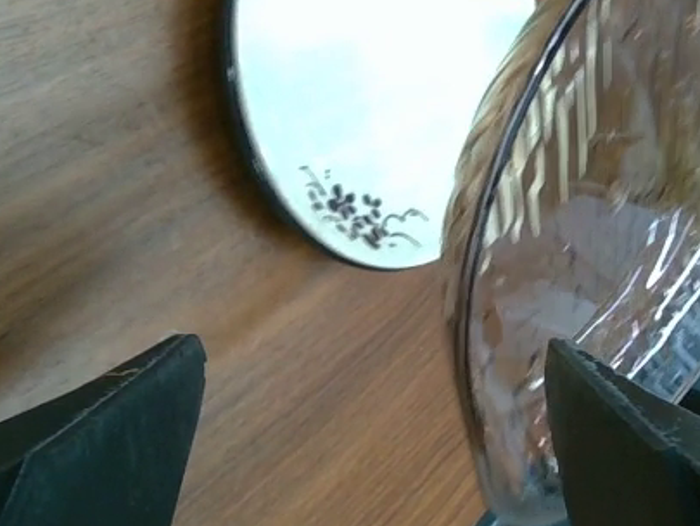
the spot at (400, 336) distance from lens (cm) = 29
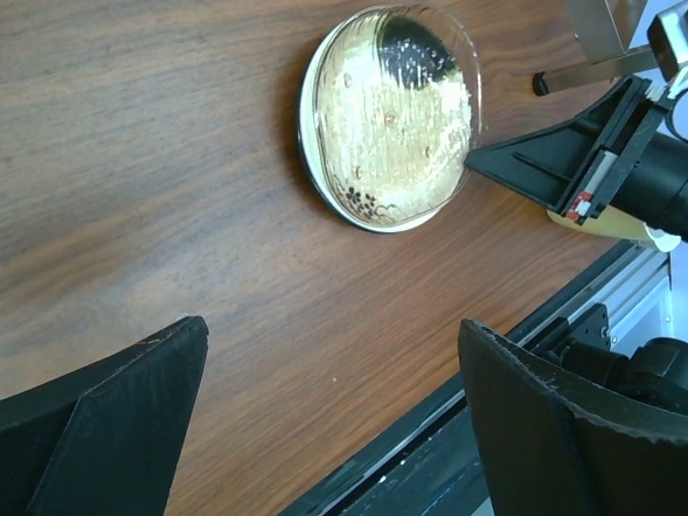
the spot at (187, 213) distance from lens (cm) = 27
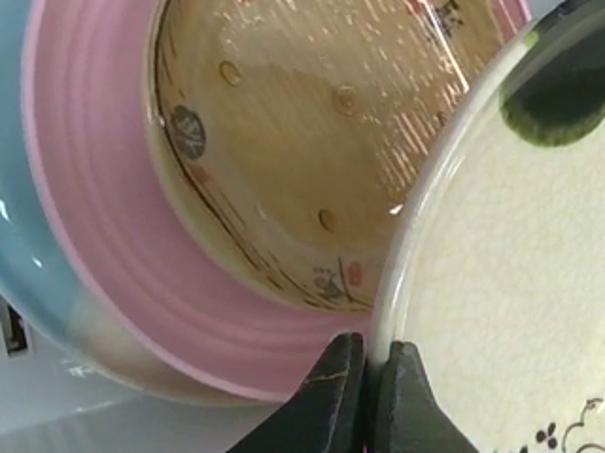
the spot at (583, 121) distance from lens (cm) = 17
